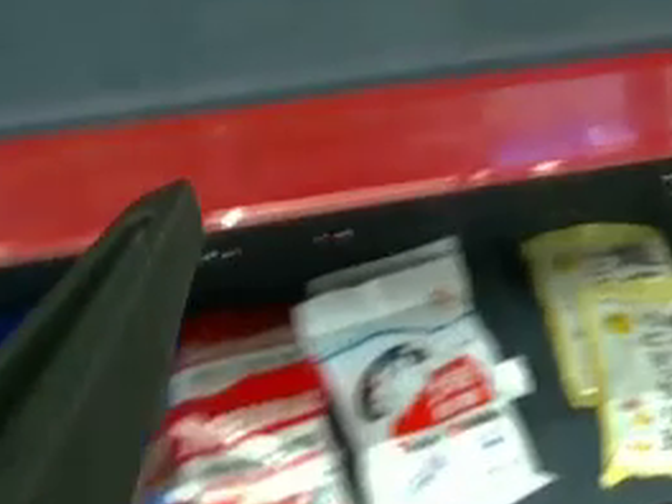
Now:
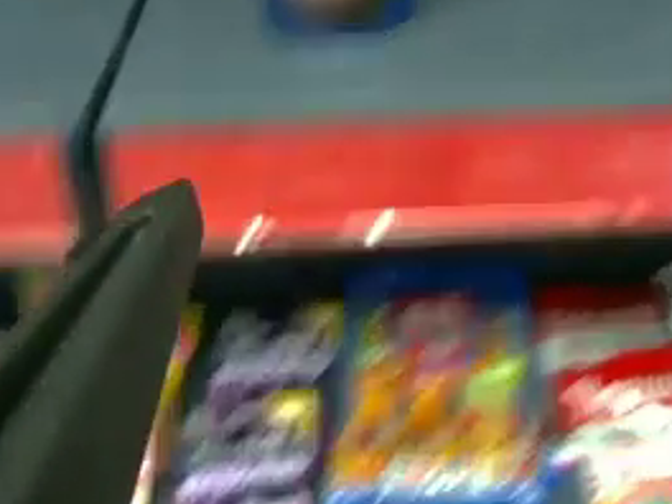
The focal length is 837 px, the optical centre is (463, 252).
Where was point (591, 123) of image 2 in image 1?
out of view
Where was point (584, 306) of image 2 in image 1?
[225, 332]
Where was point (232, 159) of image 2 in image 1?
out of view
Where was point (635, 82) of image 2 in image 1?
out of view
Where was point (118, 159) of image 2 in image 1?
out of view
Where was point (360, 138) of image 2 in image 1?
out of view
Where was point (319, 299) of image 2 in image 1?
out of view
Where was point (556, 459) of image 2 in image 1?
[166, 502]
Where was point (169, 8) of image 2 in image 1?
out of view
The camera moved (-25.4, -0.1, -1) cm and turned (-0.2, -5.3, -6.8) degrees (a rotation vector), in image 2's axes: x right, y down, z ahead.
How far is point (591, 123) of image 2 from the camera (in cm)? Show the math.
Same point in image 1: out of view, so can't triangulate
Depth by eye ≈ 29.2 cm
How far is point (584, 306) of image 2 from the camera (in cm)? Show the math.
Same point in image 1: (225, 332)
Lens distortion: small
With the camera's turn undone = (225, 332) rotated by (0.2, 5.3, 6.8) degrees = (299, 304)
Shift in x = 299 − 584 = -285 px
Pixels from centre = 299 − 463 = -164 px
Depth = (focal length × move right − pixels from centre × move ahead) / shift = (837 × (-25.4) − (-164) × (-1)) / (-285) = (-21259.8 − 164) / (-285) = -21423.8 / (-285) = 75.2 cm
